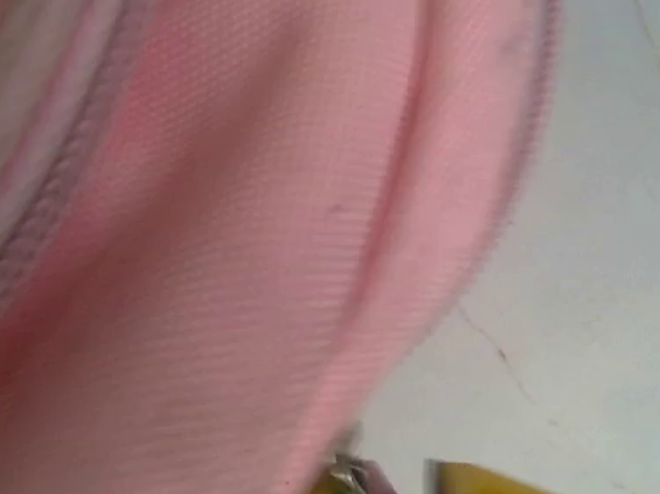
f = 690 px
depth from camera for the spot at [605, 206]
Depth: 21.7 cm.
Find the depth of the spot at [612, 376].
The camera is 19.4 cm from the spot at [612, 376].
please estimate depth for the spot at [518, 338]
I'd say 19.1 cm.
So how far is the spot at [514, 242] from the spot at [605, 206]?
Best guess: 3.9 cm.
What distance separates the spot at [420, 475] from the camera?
Somewhere near 16.9 cm.
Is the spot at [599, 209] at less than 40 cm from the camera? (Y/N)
Y
